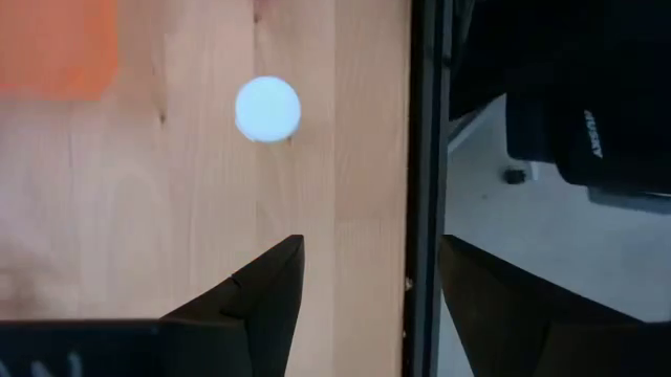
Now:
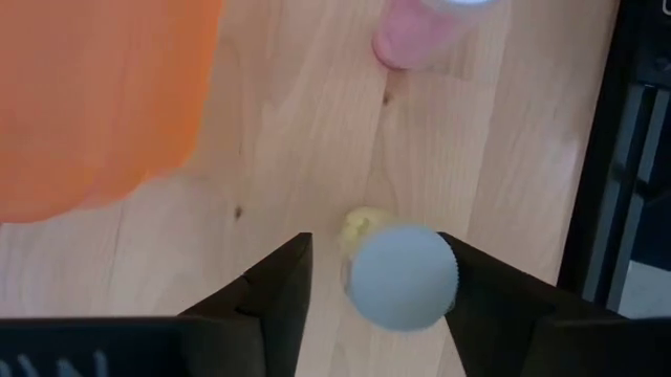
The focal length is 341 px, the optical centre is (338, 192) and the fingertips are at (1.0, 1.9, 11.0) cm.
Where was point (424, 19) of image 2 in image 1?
out of view
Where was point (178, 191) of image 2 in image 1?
[112, 108]
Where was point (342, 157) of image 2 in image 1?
[232, 67]
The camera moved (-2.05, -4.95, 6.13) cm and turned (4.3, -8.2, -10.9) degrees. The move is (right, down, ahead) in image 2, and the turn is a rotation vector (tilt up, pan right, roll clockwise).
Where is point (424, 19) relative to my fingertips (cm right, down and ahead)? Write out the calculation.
Match in image 1: out of view, so can't triangulate
Depth ≈ 9.1 cm
Right of the camera = (x - centre x) × depth / focal length = (424 - 338) × 9.1 / 341 = 2.3 cm
Down from the camera = (y - centre y) × depth / focal length = (19 - 192) × 9.1 / 341 = -4.6 cm
From the fingertips = (right, down, depth) - fingertips = (2.3, -4.6, 9.1) - (1.0, 1.9, 11.0) = (1.3, -6.5, -1.9) cm
Between the fingers? no
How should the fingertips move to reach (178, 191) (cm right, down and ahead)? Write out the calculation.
Match in image 1: (112, 108)
Lens distortion: small
Corrected for the turn = (112, 108) rotated by (-4.3, 8.2, 10.9) degrees = (195, 107)
Shift in y = 107 - 191 = -84 px
Pixels from centre = 107 - 192 = -85 px
Depth = (focal length × move down - pixels from centre × move ahead) / shift = (341 × (-4.95) - (-85) × 6.13) / (-84) = (-1687.95 - (-521.05)) / (-84) = -1166.9 / (-84) = 13.9 cm
Right of the camera = (x - centre x) × depth / focal length = (178 - 338) × 13.9 / 341 = -6.5 cm
Down from the camera = (y - centre y) × depth / focal length = (191 - 192) × 13.9 / 341 = 0.0 cm
From the fingertips = (right, down, depth) - fingertips = (-6.5, 0.0, 13.9) - (1.0, 1.9, 11.0) = (-7.5, -1.9, 2.9) cm
Between the fingers? no
